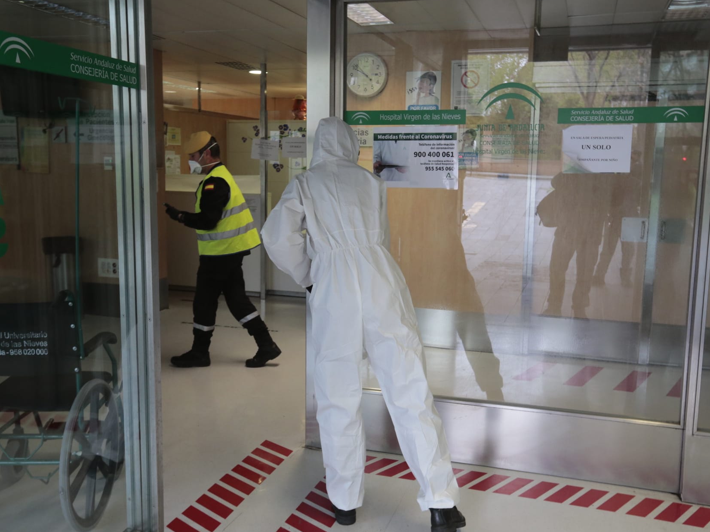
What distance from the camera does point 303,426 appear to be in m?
3.61

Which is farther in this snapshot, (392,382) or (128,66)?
(392,382)

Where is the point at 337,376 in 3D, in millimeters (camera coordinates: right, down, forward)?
(-63, 409, 2503)

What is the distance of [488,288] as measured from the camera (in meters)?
3.21

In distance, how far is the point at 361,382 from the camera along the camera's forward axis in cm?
253

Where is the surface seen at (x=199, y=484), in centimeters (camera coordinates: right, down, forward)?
(-67, 95, 294)

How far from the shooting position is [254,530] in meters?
2.56

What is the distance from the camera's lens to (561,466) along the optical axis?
9.87 ft

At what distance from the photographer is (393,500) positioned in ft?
9.24

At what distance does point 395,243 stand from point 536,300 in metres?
0.72

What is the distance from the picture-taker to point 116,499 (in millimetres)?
2212

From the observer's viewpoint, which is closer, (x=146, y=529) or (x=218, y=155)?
(x=146, y=529)

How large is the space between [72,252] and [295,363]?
2.82m

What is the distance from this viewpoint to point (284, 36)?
18.6 feet

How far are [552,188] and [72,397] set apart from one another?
85.4 inches

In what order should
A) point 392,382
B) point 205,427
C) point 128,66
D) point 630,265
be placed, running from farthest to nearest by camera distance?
point 205,427
point 630,265
point 392,382
point 128,66

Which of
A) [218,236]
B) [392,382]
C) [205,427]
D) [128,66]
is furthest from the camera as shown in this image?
[218,236]

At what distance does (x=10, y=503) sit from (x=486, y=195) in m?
2.25

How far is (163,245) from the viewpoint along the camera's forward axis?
266 inches

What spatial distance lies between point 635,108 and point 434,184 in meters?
0.93

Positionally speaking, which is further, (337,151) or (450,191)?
(450,191)

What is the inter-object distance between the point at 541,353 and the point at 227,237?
222 cm

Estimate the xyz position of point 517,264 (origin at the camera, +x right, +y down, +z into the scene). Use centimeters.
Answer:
(77, -1, 316)
